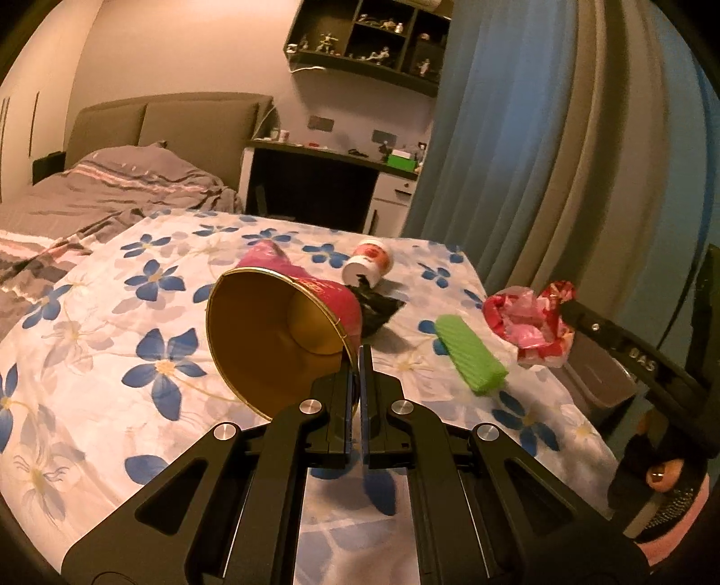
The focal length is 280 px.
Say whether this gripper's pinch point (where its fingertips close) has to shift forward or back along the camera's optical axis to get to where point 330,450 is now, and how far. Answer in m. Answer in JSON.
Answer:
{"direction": "back", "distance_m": 0.065}

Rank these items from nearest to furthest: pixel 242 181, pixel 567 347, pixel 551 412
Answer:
1. pixel 567 347
2. pixel 551 412
3. pixel 242 181

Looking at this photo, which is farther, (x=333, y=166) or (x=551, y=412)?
(x=333, y=166)

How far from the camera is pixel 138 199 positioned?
0.897 metres

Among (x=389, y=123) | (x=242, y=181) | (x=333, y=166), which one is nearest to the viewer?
(x=242, y=181)

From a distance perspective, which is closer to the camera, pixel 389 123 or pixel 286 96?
pixel 286 96

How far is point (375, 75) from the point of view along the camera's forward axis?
1425mm

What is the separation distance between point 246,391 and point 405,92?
6.812 ft

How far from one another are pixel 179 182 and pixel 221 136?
0.417m

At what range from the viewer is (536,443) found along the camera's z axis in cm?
22.2

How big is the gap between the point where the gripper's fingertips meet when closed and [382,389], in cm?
4.0

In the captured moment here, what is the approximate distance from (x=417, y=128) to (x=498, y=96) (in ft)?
3.729

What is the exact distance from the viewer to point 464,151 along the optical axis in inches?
36.68

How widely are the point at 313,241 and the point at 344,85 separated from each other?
1592 millimetres

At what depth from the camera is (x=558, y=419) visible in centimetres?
25.7

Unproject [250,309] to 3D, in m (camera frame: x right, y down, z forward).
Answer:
(-0.058, 0.012, 0.142)

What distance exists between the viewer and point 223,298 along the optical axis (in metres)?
0.125

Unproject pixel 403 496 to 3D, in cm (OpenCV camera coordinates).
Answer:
(3.6, 16.2, 16.4)

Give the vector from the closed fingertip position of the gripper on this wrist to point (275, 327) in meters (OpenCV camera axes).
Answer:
(-0.048, -0.010, 0.027)

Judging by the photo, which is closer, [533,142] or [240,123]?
[533,142]

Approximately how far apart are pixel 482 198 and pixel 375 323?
2.389 feet

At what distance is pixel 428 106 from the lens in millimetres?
1635

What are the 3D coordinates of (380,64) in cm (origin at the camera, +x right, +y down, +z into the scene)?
(14.8, -139.7, 129.9)

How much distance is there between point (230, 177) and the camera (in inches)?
55.40

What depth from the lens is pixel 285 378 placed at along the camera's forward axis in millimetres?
149

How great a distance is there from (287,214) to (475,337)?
1.521 m

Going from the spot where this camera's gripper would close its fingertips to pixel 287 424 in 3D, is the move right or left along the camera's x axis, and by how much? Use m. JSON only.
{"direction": "left", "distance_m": 0.019}
